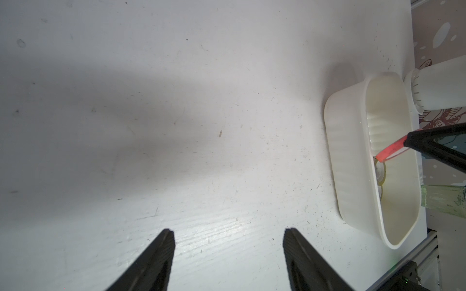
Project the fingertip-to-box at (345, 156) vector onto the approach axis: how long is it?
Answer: 0.145 m
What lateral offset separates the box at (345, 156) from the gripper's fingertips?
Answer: Right: 0.170 m
